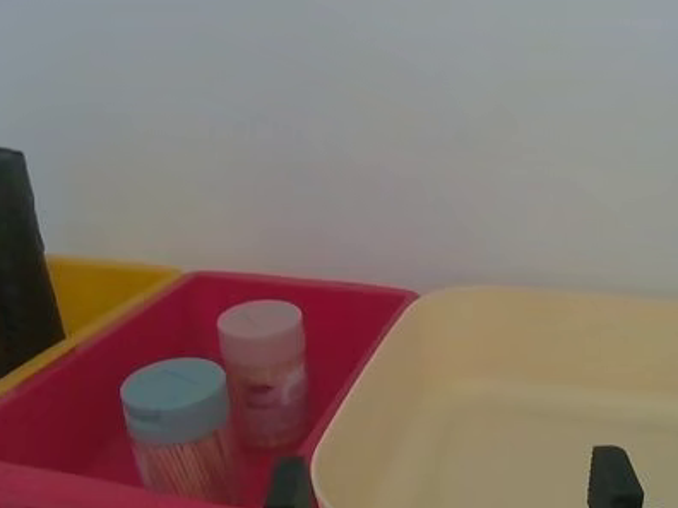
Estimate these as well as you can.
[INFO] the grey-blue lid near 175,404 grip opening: 44 mm
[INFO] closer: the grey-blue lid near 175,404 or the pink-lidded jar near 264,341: the grey-blue lid
